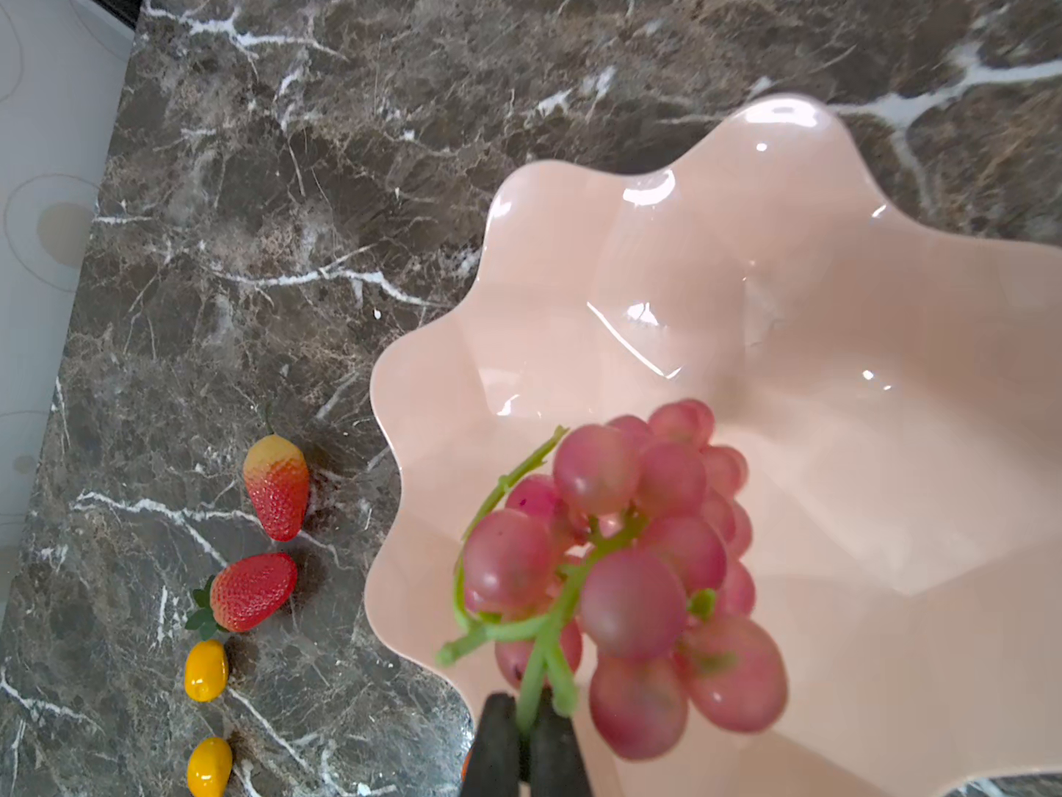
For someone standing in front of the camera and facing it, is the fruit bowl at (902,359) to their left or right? Left
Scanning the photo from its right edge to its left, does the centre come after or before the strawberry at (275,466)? Before
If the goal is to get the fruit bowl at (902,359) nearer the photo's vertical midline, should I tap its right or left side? Right
